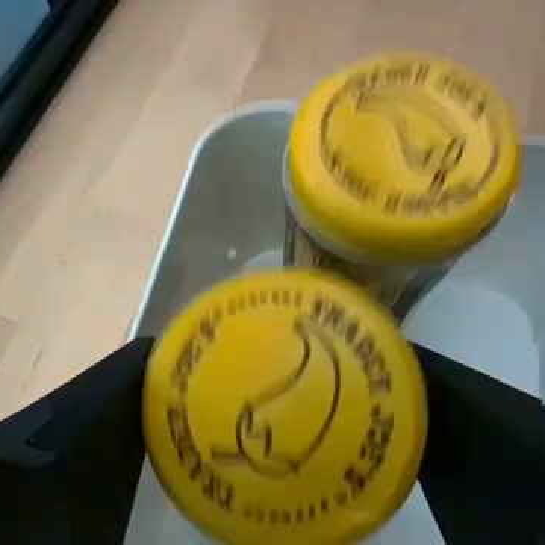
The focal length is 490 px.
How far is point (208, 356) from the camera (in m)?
0.082
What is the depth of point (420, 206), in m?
0.098
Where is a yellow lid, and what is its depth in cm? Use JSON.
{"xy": [288, 403], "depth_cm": 7.8}
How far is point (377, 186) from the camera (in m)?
0.101
